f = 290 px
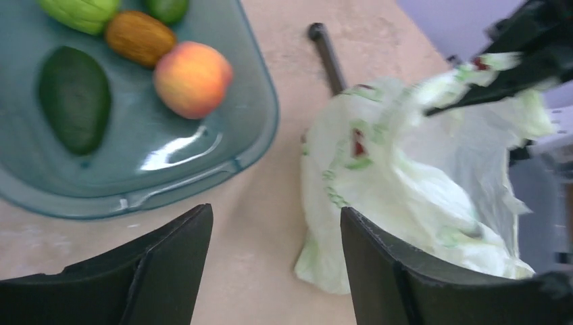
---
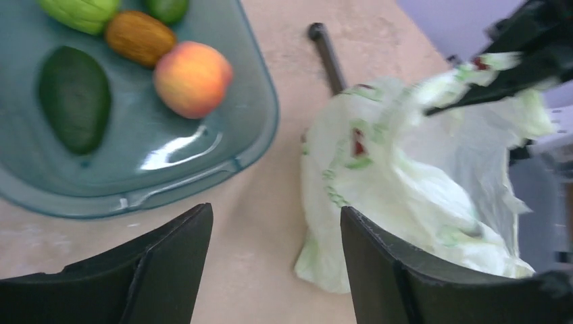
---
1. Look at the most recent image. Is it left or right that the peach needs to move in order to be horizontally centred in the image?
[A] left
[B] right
[B] right
